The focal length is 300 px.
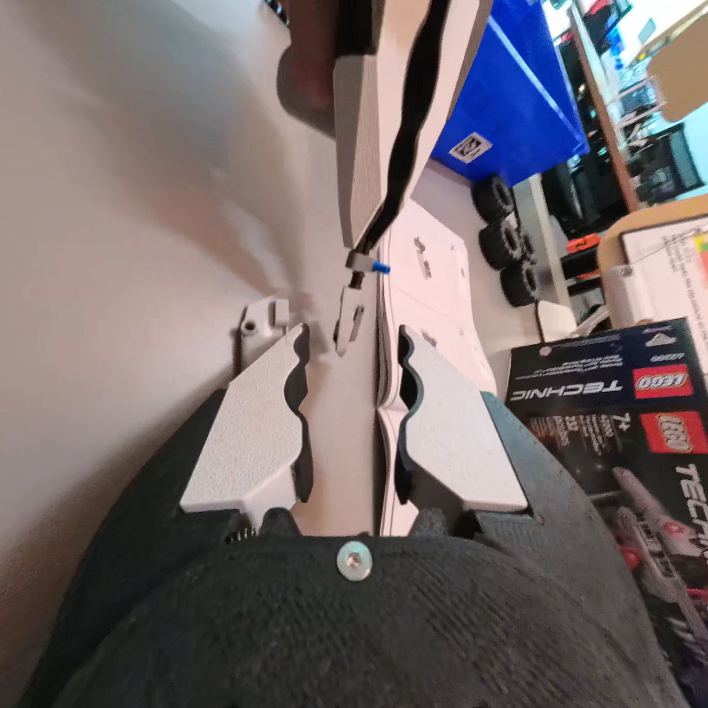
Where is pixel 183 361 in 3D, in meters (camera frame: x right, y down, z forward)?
(-0.077, 0.004, 0.134)

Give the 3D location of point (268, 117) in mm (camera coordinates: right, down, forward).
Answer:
(-56, -155, 195)

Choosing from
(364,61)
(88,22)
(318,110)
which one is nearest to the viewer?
(364,61)

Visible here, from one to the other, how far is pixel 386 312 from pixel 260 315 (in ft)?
0.302

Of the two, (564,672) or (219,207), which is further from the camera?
(219,207)

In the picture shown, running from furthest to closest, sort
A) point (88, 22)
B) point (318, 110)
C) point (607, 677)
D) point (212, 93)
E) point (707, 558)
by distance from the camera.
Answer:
point (707, 558)
point (212, 93)
point (88, 22)
point (318, 110)
point (607, 677)

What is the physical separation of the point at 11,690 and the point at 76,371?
9.6cm

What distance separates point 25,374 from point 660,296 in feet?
1.629

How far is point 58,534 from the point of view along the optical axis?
0.100 metres

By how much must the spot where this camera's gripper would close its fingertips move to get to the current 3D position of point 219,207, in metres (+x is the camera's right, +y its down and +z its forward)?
(-0.073, -0.065, 0.008)

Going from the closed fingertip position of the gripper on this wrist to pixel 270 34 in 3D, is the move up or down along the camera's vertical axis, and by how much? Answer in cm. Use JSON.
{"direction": "up", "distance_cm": 21.2}

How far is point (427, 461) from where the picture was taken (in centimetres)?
7.1

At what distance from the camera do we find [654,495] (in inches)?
8.92

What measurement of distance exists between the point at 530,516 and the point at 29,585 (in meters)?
0.148

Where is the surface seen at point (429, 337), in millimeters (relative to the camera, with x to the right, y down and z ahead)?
(60, -13, 237)

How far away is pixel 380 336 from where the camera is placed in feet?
0.697

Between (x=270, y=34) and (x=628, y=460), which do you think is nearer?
(x=270, y=34)

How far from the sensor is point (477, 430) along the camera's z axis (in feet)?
0.259

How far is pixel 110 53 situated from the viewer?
5.60 inches

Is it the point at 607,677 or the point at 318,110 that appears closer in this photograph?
the point at 607,677

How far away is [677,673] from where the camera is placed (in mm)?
234

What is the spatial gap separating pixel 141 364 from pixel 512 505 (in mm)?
140

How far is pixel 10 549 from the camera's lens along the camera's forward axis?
93 mm

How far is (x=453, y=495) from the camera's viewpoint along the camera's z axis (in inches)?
2.50

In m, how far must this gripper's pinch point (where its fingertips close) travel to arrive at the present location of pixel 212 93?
0.161

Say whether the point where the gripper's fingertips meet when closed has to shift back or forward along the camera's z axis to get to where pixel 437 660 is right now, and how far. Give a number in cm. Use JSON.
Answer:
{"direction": "back", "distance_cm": 11.3}

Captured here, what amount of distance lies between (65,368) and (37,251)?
0.046m
